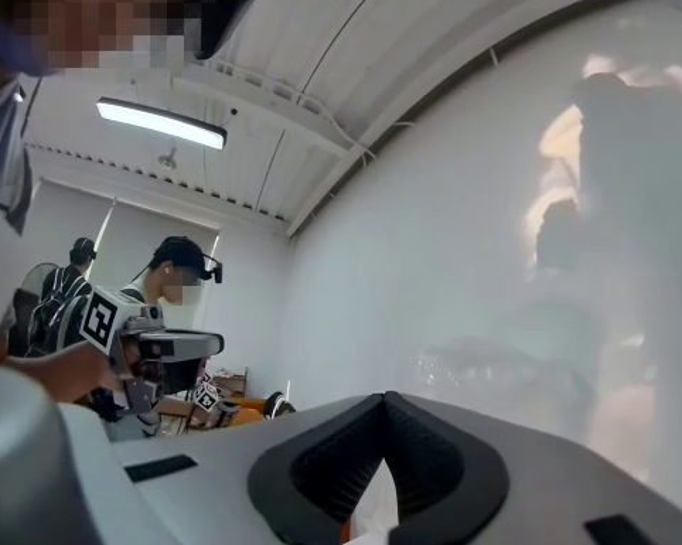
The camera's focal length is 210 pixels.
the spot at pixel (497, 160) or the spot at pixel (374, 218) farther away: the spot at pixel (374, 218)
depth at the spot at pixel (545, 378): 0.307 meters
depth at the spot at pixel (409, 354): 0.726 meters
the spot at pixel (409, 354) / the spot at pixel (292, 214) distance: 2.530 meters
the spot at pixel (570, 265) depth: 0.322 meters
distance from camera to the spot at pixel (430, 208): 0.836 meters
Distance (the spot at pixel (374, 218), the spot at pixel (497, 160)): 0.756 meters
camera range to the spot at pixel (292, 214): 2.838 meters
